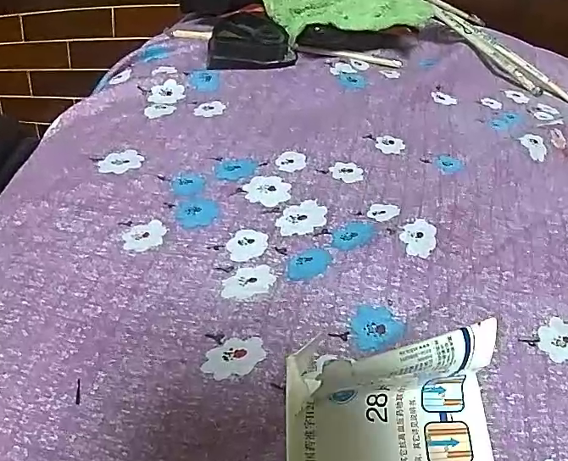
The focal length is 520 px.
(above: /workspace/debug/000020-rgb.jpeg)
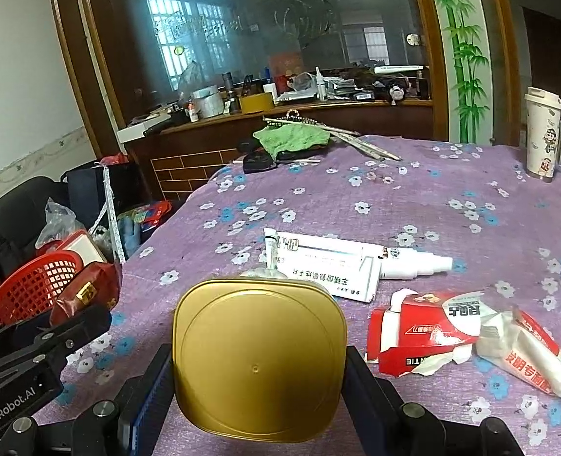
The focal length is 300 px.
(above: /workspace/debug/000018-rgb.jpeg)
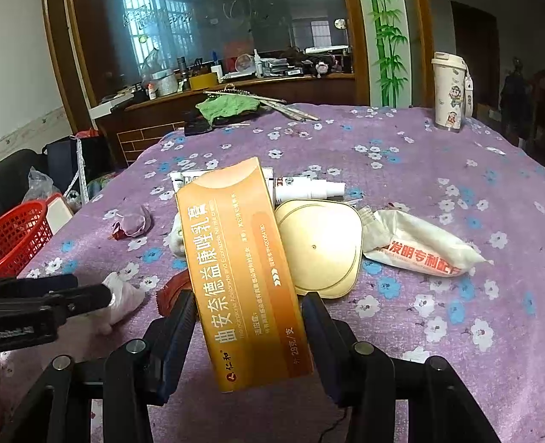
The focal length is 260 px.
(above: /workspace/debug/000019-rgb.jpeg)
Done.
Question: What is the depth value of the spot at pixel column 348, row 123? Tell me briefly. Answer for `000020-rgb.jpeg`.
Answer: The depth is 32.2 centimeters.

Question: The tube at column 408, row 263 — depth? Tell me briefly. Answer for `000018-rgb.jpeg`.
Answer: 25.9 centimeters, roughly.

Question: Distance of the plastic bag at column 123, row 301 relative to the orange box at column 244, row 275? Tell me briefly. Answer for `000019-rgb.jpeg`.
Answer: Around 12.8 centimeters, point to point.

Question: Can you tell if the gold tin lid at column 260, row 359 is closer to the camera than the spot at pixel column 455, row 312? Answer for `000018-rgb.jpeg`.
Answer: Yes

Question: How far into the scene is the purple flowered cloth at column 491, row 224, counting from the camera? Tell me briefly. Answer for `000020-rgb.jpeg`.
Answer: Close to 24.2 centimeters.

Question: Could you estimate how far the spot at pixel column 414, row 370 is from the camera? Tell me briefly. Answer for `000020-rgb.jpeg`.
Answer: 11.5 centimeters from the camera.

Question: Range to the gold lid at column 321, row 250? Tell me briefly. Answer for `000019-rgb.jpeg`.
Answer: It's about 16.7 centimeters away.

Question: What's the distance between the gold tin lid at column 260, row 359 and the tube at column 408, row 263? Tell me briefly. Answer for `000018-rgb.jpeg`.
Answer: It's about 20.8 centimeters.

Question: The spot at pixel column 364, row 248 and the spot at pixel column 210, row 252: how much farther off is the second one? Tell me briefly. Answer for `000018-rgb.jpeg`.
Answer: The spot at pixel column 210, row 252 is 12.0 centimeters farther back.

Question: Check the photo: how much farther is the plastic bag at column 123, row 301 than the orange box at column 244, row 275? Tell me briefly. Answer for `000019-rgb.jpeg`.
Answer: I'd say 6.2 centimeters.

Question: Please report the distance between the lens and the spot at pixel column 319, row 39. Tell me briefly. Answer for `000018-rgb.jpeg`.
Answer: Roughly 87.1 centimeters.

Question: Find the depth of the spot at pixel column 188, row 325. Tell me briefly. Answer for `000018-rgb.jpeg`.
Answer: Somewhere near 9.8 centimeters.

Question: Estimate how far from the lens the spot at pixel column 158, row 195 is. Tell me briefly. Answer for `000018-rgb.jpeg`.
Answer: Roughly 129.0 centimeters from the viewpoint.

